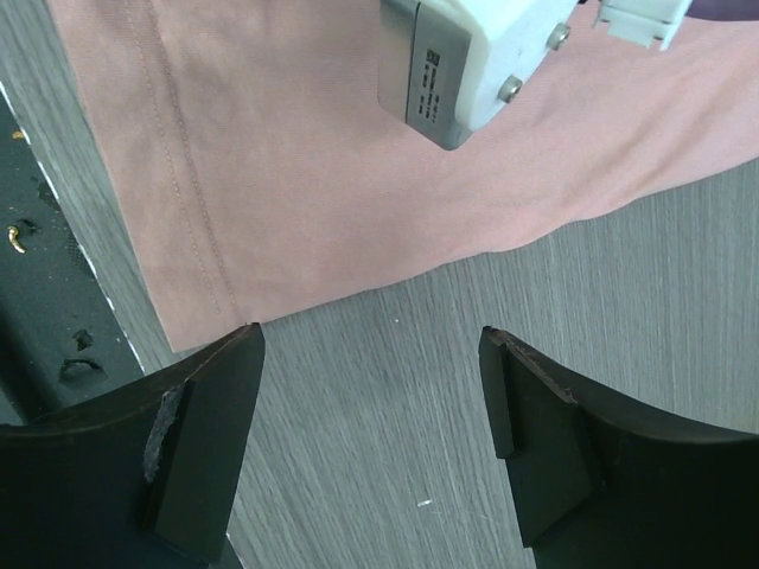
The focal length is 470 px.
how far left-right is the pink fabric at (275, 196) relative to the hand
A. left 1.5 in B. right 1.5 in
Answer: A
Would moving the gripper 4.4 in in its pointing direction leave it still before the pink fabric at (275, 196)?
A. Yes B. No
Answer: B
